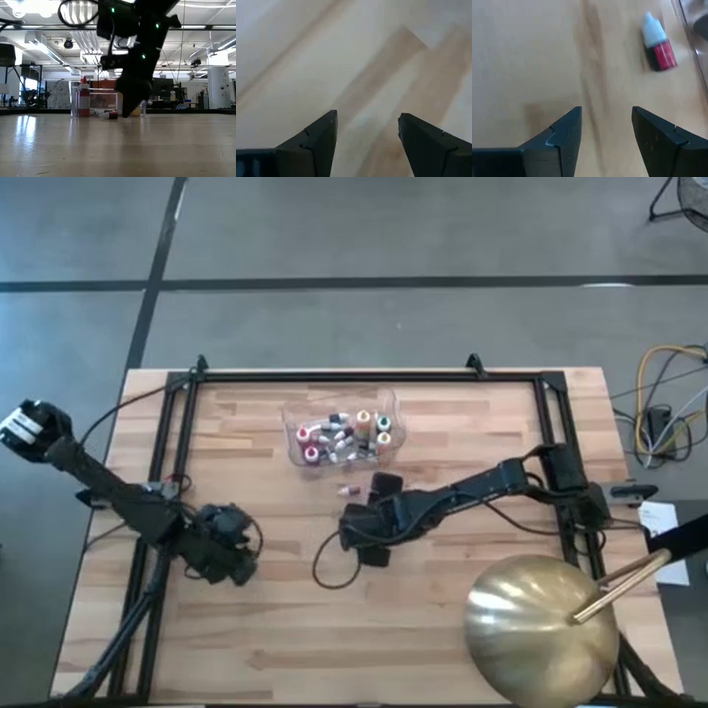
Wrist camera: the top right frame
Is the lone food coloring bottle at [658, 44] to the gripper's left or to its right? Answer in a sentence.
To center on the lone food coloring bottle at [658, 44], the arm must translate right.
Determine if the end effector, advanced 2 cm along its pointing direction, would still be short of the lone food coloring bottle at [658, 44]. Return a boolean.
True
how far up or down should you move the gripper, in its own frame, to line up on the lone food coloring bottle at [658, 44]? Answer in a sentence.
Viewed through the wrist-mounted camera, the lone food coloring bottle at [658, 44] is displaced vertically from the gripper's boresight by 4.3 cm up.
